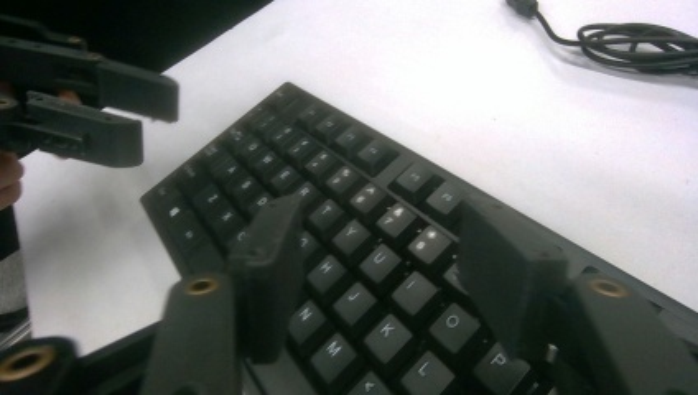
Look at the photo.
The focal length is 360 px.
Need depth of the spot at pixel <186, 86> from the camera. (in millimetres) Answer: Roughly 328 mm.
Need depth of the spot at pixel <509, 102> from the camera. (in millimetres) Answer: Roughly 210 mm.
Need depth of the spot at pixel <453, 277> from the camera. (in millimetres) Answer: Roughly 135 mm.
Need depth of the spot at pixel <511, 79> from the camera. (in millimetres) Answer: Roughly 222 mm.
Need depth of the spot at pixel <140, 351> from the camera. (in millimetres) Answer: Roughly 61 mm.
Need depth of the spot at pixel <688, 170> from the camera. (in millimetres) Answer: Roughly 157 mm.
